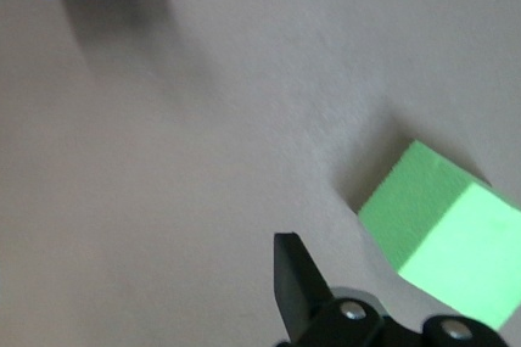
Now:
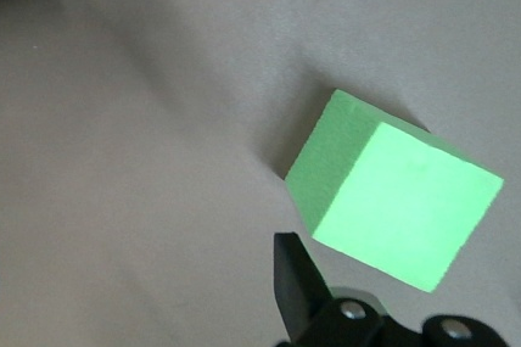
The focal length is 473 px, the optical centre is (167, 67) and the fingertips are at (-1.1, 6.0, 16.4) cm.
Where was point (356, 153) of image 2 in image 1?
[445, 206]
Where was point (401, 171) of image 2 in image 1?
[484, 226]
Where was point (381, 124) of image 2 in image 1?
[472, 185]
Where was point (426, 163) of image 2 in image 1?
[507, 222]
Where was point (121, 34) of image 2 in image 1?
[224, 73]
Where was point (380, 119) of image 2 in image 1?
[470, 180]
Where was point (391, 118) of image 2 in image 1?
[472, 177]
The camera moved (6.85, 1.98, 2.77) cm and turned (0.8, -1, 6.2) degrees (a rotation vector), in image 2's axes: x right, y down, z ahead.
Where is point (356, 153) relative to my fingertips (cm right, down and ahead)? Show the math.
Same point in image 1: (445, 206)
Lens distortion: small
With the camera's turn undone = (445, 206) rotated by (-0.8, 1, -6.2) degrees = (471, 183)
Parallax in x = 471 - 356 = 115 px
Pixels from centre = 471 - 167 = 304 px
Depth = (focal length × move right - pixels from centre × move ahead) / parallax = (473 × 6.85 - 304 × 2.77) / 115 = (3240.05 - 842.08) / 115 = 2397.97 / 115 = 20.9 cm
Right of the camera = (x - centre x) × depth / focal length = (356 - 167) × 20.9 / 473 = 8.4 cm
Down from the camera = (y - centre y) × depth / focal length = (153 - 67) × 20.9 / 473 = 3.8 cm
From the fingertips = (right, down, depth) - fingertips = (8.4, 3.8, 20.9) - (-1.1, 6.0, 16.4) = (9.5, -2.2, 4.5) cm
Between the fingers? no
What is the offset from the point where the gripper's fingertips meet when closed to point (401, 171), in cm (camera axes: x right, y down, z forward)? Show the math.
Same point in image 1: (484, 226)
Lens distortion: small
With the camera's turn undone = (484, 226) rotated by (-0.8, 1, -6.2) degrees = (514, 199)
Parallax in x = 514 - 401 = 113 px
Pixels from centre = 514 - 167 = 347 px
Depth = (focal length × move right - pixels from centre × move ahead) / parallax = (473 × 6.85 - 347 × 2.77) / 113 = (3240.05 - 961.19) / 113 = 2278.86 / 113 = 20.2 cm
Right of the camera = (x - centre x) × depth / focal length = (401 - 167) × 20.2 / 473 = 10.0 cm
Down from the camera = (y - centre y) × depth / focal length = (171 - 67) × 20.2 / 473 = 4.4 cm
From the fingertips = (right, down, depth) - fingertips = (10.0, 4.4, 20.2) - (-1.1, 6.0, 16.4) = (11.1, -1.6, 3.8) cm
Between the fingers? no
